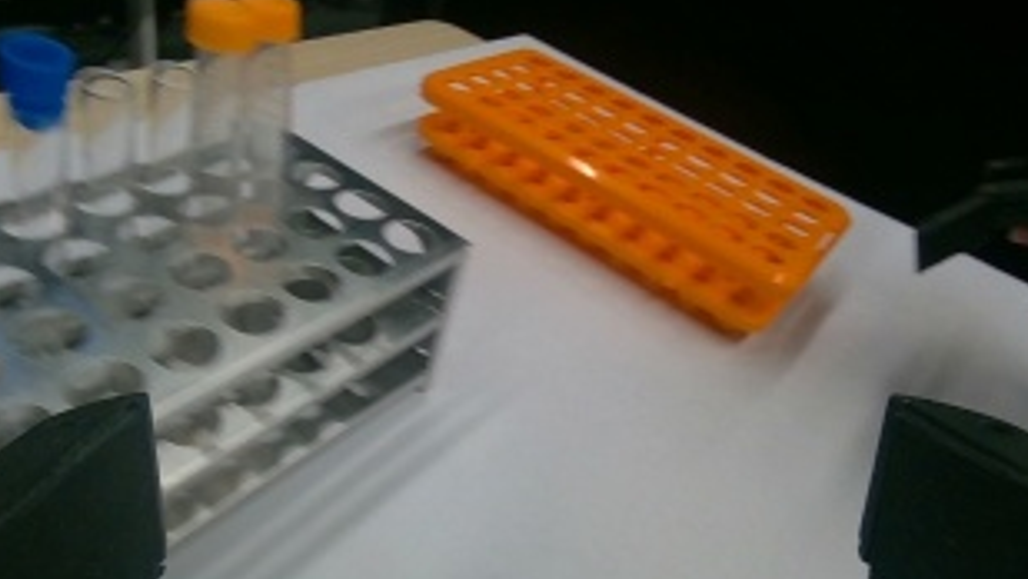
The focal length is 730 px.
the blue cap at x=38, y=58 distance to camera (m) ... 0.18
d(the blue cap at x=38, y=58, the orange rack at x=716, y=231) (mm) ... 309
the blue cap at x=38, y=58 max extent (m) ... 0.02
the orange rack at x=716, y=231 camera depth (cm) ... 37
